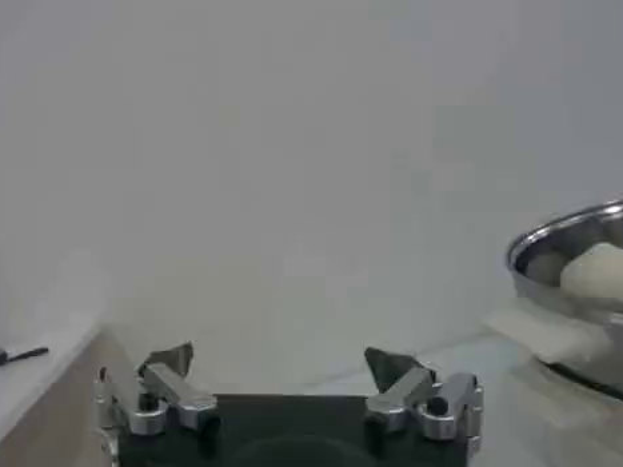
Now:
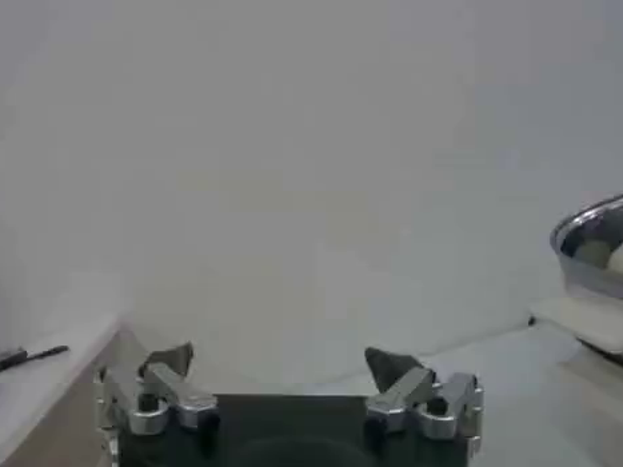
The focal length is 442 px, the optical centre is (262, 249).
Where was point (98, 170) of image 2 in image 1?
[81, 175]
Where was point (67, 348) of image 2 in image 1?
[47, 349]
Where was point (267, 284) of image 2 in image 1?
[245, 290]
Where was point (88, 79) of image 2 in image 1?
[73, 86]
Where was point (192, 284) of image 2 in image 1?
[172, 288]
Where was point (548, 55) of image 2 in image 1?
[516, 76]
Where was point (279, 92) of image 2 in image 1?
[259, 104]
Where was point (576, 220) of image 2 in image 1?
[530, 238]
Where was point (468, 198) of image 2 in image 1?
[439, 210]
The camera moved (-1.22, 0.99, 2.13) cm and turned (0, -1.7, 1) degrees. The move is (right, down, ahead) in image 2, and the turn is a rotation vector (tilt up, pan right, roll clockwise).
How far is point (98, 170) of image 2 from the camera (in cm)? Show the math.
In image 1: (81, 175)
Lens distortion: small
Corrected for the turn = (81, 175) rotated by (0, 1.7, -1) degrees = (95, 179)
Parallax in y = 179 - 170 = 9 px, too small to triangulate
Depth by eye: about 66.1 cm
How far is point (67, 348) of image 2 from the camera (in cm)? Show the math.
In image 1: (47, 349)
Lens distortion: small
Corrected for the turn = (47, 349) rotated by (0, 1.7, -1) degrees = (65, 351)
Parallax in y = 351 - 348 = 3 px, too small to triangulate
Depth by eye: about 59.8 cm
